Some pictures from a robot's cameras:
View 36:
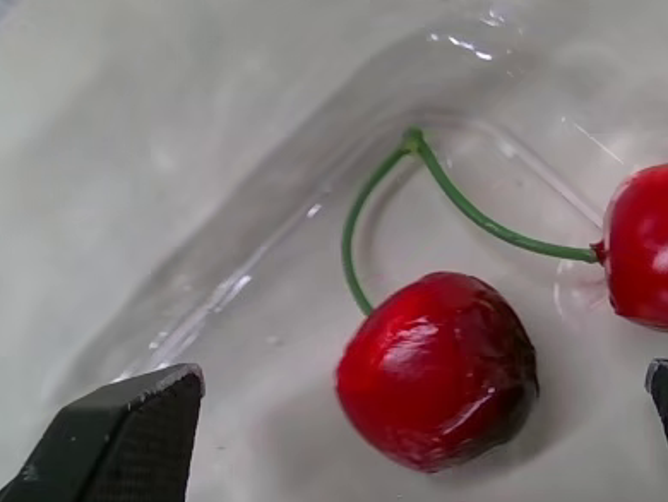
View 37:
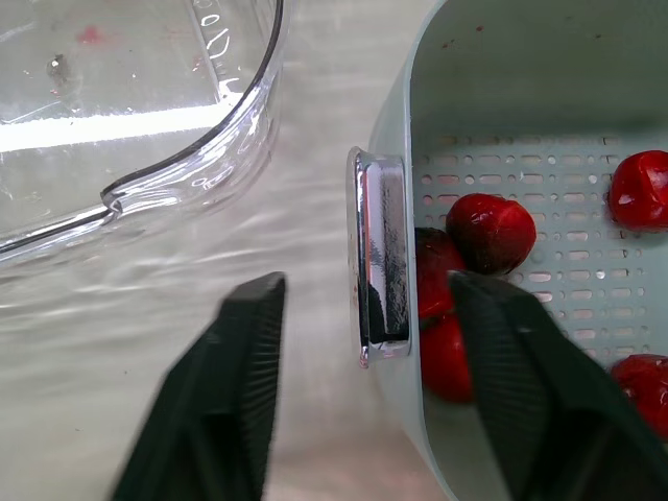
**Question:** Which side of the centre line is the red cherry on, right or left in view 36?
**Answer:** right

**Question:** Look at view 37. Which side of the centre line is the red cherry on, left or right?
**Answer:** right

